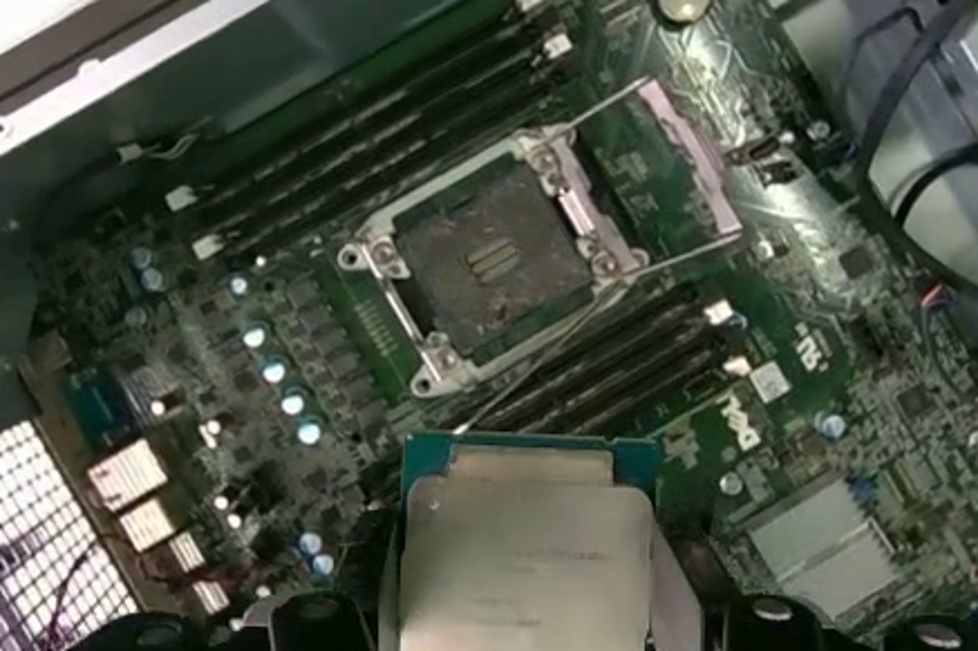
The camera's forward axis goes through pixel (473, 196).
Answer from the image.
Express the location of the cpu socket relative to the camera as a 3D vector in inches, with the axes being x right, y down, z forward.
(0.5, 0.8, 13.3)
